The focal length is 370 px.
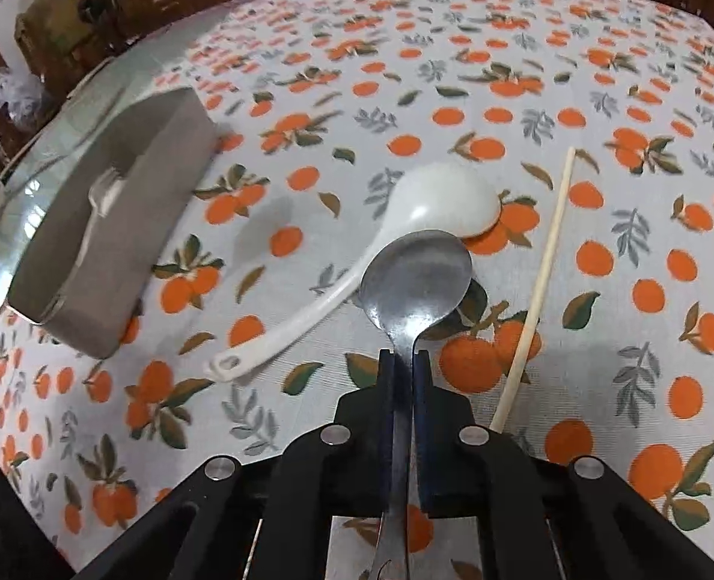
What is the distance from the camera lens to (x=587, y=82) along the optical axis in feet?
0.720

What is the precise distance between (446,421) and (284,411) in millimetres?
92

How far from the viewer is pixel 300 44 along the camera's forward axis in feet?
1.151

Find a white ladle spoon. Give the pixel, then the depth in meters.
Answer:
(440, 202), 0.170 meters

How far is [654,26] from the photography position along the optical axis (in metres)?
0.259

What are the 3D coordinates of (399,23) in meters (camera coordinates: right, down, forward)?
(0.038, -0.292, 0.329)

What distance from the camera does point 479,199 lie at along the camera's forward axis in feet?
0.553

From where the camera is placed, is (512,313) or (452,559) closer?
(452,559)

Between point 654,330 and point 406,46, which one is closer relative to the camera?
point 654,330

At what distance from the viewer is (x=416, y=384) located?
0.343ft

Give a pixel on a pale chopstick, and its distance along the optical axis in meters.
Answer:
(543, 280), 0.155 meters

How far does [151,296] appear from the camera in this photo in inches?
8.46

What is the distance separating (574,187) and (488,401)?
13.0 centimetres

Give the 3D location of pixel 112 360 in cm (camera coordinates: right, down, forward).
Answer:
(-16.1, 4.7, 20.0)

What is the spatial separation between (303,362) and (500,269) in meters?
0.102

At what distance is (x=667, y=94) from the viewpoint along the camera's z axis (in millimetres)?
197

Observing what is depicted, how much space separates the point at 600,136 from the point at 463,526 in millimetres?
240

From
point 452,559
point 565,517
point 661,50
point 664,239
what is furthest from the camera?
point 661,50

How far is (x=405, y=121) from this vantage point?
0.768ft
